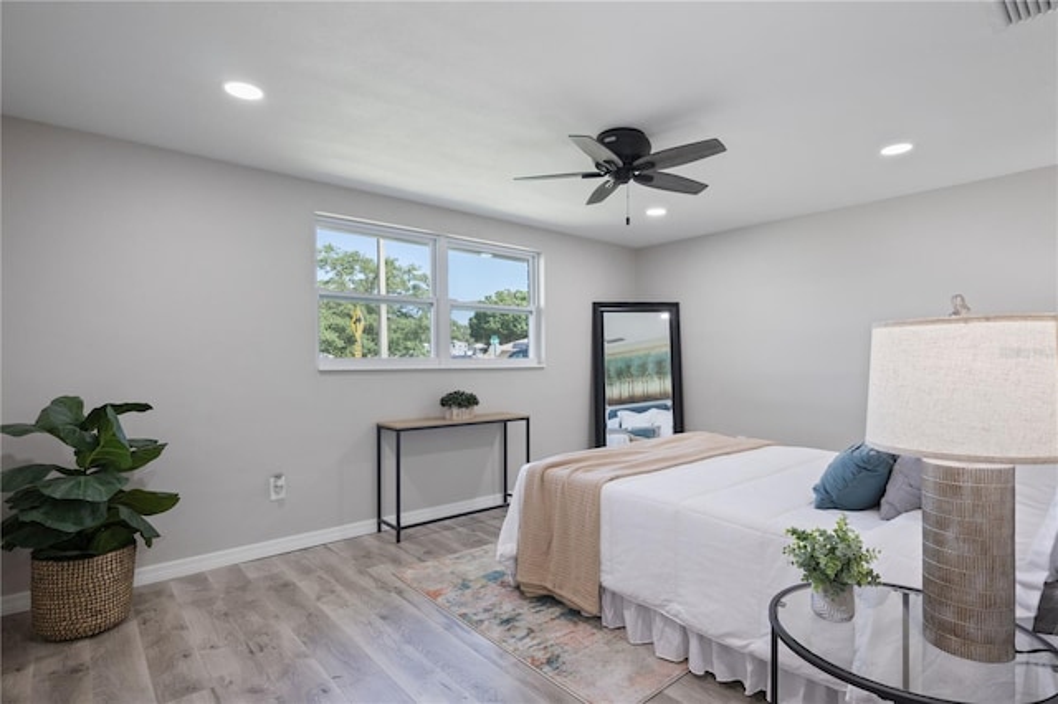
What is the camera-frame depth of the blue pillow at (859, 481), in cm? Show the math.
Edges: (812, 487), (886, 487)
Physical size across the view ≈ 29.3 cm
Apparent size = 886 - 812 = 74 px
Focal length ≈ 540 px
Distance = focal length · physical size / apparent size = 540 · 29.3 / 74 = 213.8 cm
